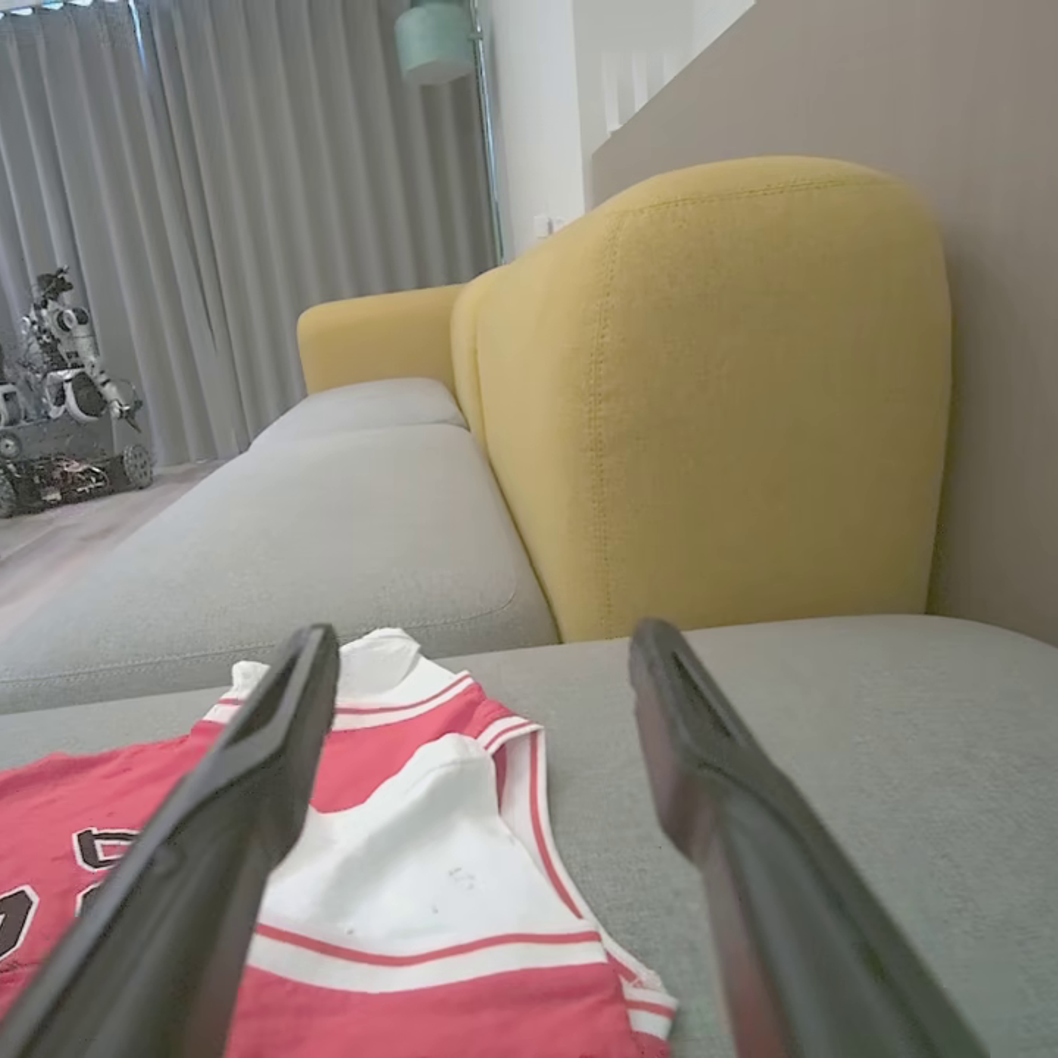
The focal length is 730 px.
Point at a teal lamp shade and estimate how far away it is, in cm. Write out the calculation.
Location: (437, 41)
Opposite edges: (396, 42), (472, 42)
Apparent size = 472 - 396 = 76 px
True size ~ 29.5 cm
Depth = focal length * true size / apparent size = 730 * 29.5 / 76 = 283.4 cm
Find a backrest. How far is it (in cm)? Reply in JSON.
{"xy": [704, 372], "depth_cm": 53.2}
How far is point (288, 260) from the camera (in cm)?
344.9
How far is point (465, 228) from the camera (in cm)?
345.8
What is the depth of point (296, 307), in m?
3.523
